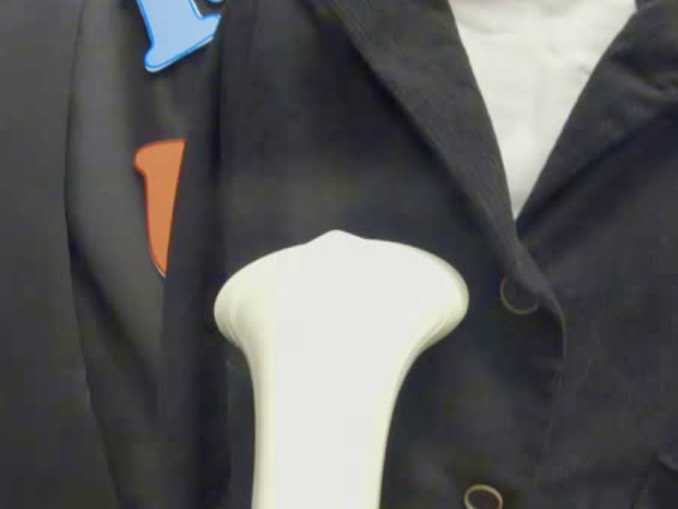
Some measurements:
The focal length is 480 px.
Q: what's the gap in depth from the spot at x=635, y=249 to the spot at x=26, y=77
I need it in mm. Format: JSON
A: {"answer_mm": 475}
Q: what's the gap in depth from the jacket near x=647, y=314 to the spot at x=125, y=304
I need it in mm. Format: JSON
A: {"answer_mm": 580}
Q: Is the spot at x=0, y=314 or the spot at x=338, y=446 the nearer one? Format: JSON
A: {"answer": "spot at x=338, y=446"}
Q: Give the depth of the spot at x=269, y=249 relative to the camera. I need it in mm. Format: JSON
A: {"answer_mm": 264}
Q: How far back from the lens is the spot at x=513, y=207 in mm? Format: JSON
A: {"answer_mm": 229}
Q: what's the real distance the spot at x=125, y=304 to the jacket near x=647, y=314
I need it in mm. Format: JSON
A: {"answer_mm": 780}
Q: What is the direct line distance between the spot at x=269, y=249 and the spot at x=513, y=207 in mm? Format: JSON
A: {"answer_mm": 131}
